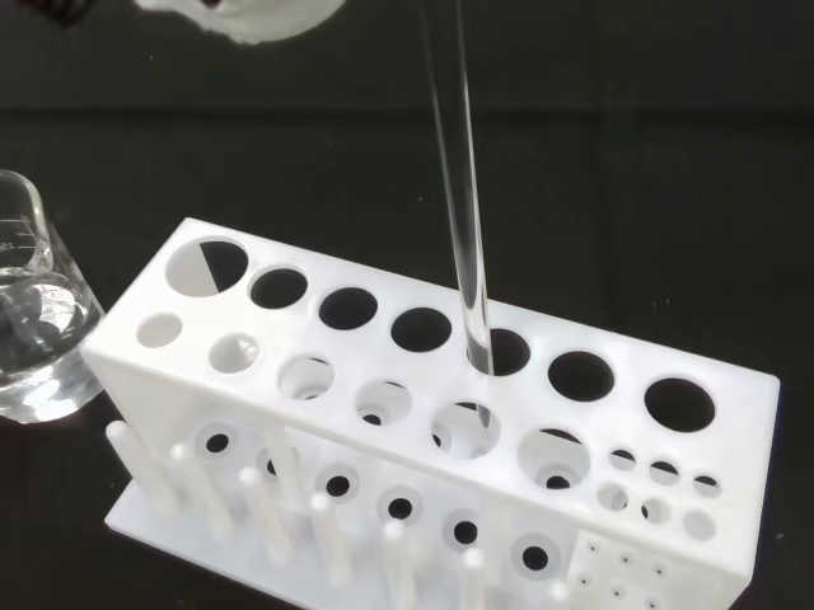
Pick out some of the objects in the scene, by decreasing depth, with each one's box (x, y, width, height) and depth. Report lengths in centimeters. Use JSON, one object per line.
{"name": "glass beaker", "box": [0, 170, 102, 253], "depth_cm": 32.4}
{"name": "white plastic object", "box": [84, 220, 694, 390], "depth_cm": 25.2}

